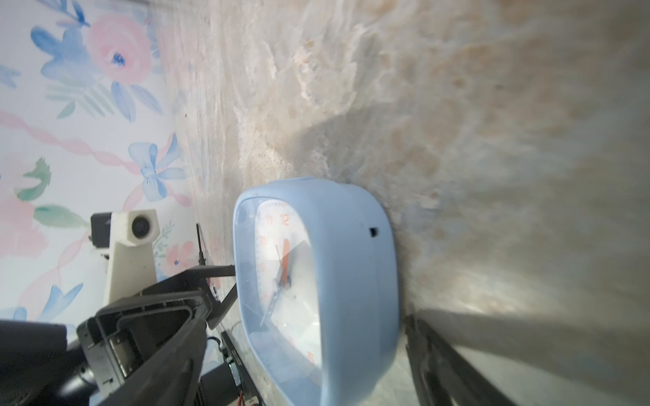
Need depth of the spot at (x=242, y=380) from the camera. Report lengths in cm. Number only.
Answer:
38.9
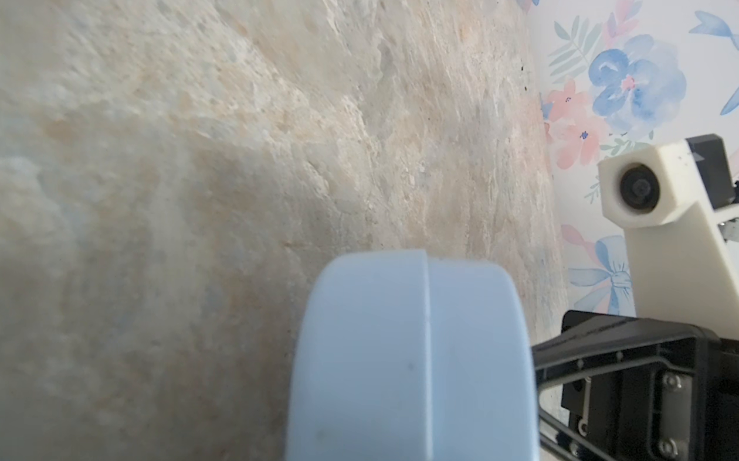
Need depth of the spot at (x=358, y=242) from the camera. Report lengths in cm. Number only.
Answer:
16.0
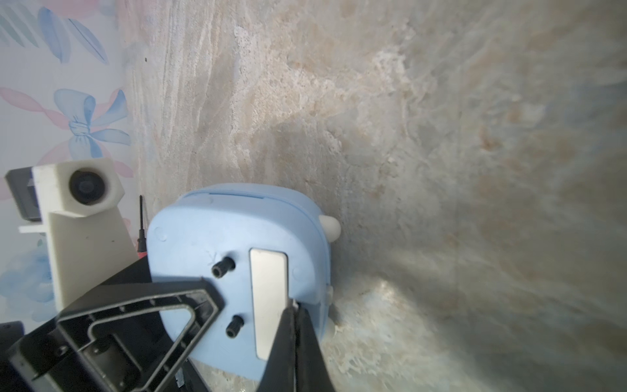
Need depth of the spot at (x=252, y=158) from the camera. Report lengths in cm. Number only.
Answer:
17.2
